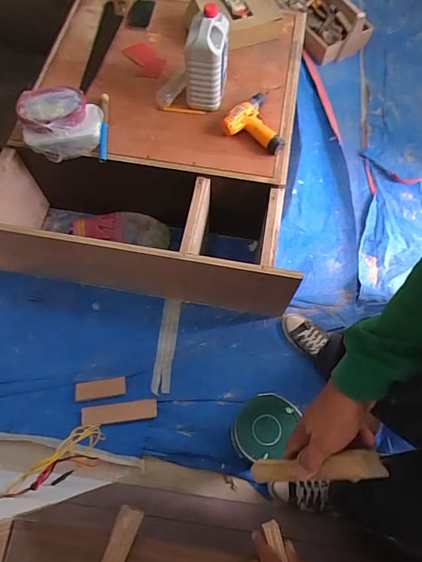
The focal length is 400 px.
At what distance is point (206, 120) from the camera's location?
1233 mm

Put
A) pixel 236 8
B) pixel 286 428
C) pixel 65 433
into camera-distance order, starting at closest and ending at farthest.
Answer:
pixel 286 428, pixel 65 433, pixel 236 8

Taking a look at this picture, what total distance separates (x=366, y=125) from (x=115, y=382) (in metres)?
1.432

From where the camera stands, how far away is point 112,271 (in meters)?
1.210

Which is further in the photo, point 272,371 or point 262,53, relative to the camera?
point 262,53

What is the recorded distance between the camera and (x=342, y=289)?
4.527ft

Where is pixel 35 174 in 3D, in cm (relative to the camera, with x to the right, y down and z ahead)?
(-57.1, -34.7, 129.1)

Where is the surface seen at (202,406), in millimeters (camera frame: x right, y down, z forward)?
(-25, 386, 1224)

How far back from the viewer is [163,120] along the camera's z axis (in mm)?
1239

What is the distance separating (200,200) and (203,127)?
0.251 metres

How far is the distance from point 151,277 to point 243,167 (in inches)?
16.86

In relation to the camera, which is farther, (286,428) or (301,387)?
(301,387)

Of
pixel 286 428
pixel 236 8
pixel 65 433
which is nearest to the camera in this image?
pixel 286 428

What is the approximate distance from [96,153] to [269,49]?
74.2 cm

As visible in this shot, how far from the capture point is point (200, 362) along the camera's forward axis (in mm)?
1278

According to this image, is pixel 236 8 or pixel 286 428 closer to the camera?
pixel 286 428

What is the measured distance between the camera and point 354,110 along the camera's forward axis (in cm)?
171.8

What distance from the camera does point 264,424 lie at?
1.034 metres

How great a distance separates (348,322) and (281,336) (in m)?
0.232

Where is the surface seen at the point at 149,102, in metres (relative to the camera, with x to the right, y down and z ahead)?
(-0.195, -0.561, 1.251)

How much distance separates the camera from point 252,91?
1.349 meters

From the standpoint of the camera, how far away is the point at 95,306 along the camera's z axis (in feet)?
4.339

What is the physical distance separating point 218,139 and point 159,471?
3.278ft
